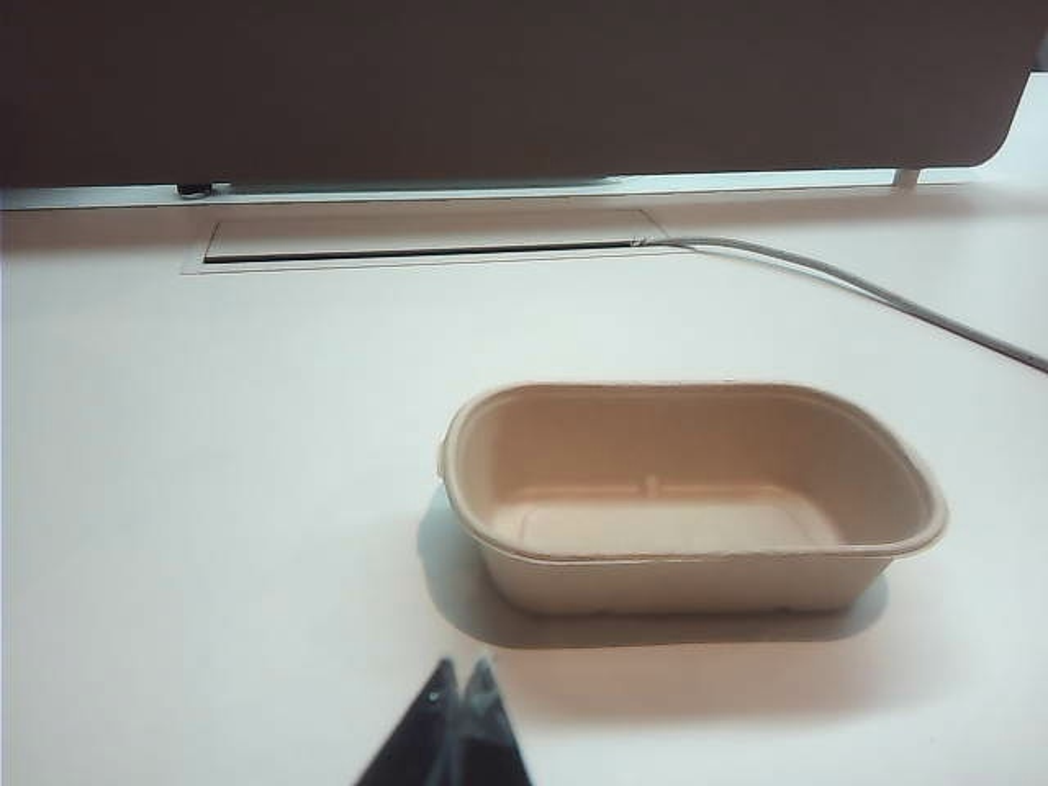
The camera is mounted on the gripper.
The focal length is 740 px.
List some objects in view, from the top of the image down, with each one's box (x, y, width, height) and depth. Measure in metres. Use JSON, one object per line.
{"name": "dark brown panel", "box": [0, 0, 1048, 185], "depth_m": 0.585}
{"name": "beige cardboard tray", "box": [440, 383, 506, 231], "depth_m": 0.344}

